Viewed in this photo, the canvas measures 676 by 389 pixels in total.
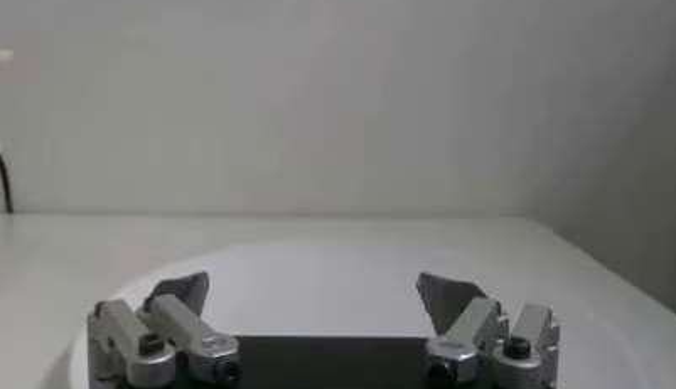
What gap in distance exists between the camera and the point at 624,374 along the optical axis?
1.059ft

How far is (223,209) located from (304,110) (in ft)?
0.523

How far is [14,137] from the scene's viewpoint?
631 millimetres

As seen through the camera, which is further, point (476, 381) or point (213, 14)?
point (213, 14)

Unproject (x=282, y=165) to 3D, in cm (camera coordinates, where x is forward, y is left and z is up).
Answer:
(67.5, 7.0, 3.6)

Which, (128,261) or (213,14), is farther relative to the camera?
(213,14)

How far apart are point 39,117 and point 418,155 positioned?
1.518 feet

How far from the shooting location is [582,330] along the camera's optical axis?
38.5cm

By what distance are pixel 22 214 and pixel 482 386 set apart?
653mm

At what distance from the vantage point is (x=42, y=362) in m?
0.340

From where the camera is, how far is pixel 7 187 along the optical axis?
64.5cm

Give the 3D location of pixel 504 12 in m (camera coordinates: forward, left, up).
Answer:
(0.652, -0.195, 0.214)

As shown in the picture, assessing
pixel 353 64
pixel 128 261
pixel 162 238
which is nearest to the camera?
pixel 128 261

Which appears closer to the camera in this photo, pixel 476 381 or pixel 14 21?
pixel 476 381

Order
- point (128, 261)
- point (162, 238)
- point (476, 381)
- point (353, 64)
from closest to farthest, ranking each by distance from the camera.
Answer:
point (476, 381), point (128, 261), point (162, 238), point (353, 64)

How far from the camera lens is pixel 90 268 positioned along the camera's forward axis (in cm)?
49.5

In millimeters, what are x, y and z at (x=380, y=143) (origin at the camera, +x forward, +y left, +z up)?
(680, -50, 62)

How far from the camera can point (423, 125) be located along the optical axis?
0.679 m

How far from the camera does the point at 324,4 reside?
2.059ft

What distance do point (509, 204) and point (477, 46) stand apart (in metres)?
0.203

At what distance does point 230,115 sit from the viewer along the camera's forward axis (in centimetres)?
65.1

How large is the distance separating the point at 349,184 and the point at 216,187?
0.540 ft

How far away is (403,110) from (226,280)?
1.077 feet
